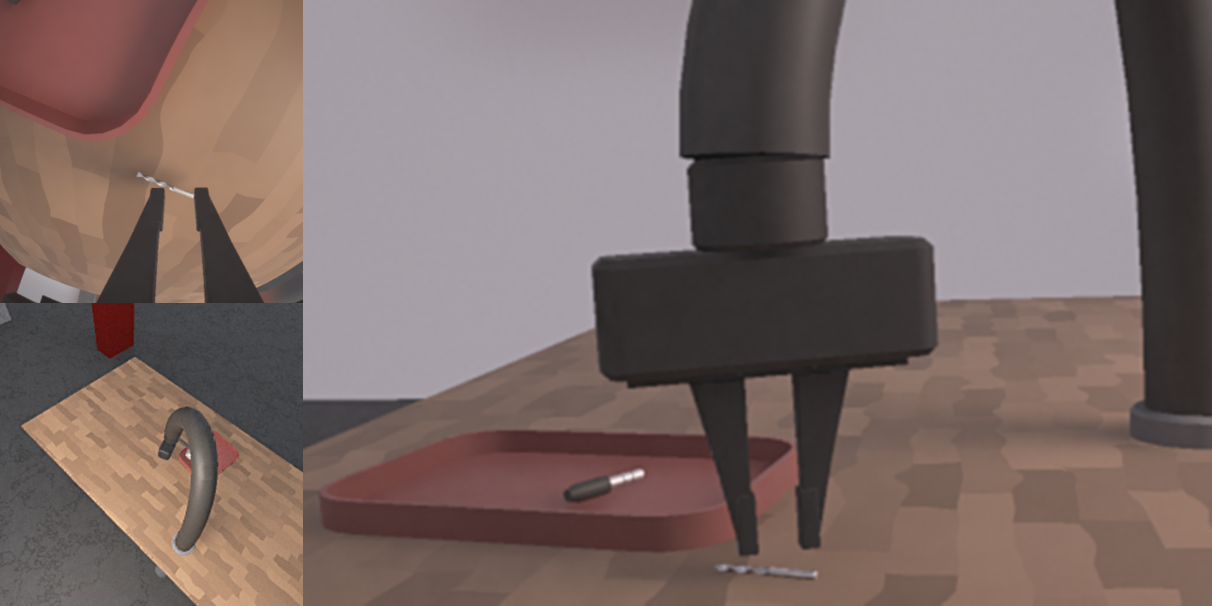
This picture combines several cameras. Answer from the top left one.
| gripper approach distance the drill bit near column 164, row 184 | 0.3 in |
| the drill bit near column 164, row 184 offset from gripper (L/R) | 0.4 in to the left |
